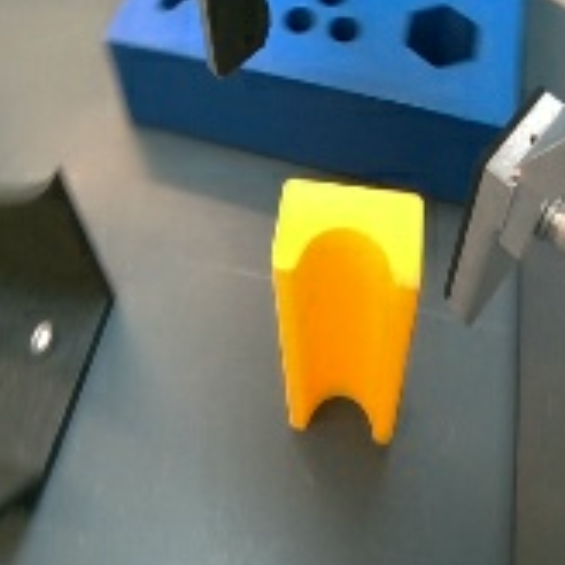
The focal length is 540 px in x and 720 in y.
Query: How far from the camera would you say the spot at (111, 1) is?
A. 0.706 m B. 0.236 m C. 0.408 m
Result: C.
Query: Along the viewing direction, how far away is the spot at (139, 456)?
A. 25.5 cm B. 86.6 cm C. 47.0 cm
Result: A.
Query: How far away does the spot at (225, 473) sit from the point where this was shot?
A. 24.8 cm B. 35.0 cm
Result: A.
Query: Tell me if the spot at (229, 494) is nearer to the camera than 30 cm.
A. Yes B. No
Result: A.
